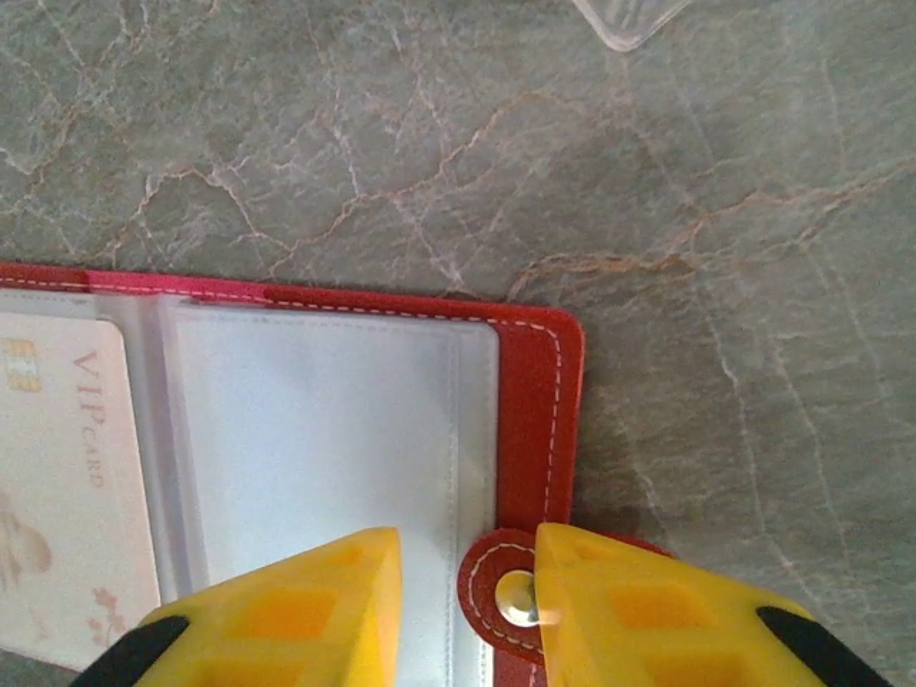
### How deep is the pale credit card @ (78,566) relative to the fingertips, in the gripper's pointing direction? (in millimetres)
23

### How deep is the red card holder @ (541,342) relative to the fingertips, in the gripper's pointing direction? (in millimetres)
16

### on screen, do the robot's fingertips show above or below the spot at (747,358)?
Below

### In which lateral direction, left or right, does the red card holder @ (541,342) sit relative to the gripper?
right

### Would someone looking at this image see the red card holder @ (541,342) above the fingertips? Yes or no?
Yes

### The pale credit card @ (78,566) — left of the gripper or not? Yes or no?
Yes

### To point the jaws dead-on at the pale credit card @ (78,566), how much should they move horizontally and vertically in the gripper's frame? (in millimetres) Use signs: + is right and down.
[-89, 31]

